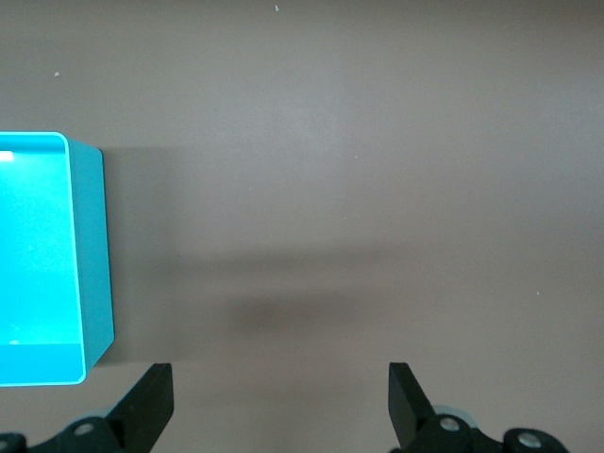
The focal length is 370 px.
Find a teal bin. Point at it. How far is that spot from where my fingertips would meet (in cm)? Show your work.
Where the fingertips would meet: at (282, 368), depth ≈ 16.4 cm
Teal bin: at (55, 287), depth ≈ 54.1 cm
Ahead = object depth - fingertip depth = 54.1 - 16.4 = 37.7 cm
Right of the fingertips ≈ -36.3 cm
Down from the fingertips ≈ 2.3 cm
Total distance = √(ahead² + right² + down²) = √(37.7² + (-36.3)² + 2.3²) = 52.4 cm
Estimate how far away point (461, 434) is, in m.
0.099
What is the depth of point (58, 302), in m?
0.545
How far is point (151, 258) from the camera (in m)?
0.545
